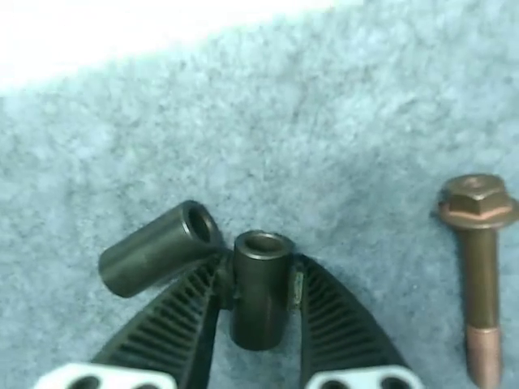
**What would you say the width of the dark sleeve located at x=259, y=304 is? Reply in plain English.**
roughly 18 mm

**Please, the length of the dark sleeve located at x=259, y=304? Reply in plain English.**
That's around 35 mm.

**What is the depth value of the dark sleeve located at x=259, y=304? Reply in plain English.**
It's about 106 mm away.

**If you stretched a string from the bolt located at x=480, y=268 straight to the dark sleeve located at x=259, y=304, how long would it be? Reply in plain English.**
Around 64 mm.

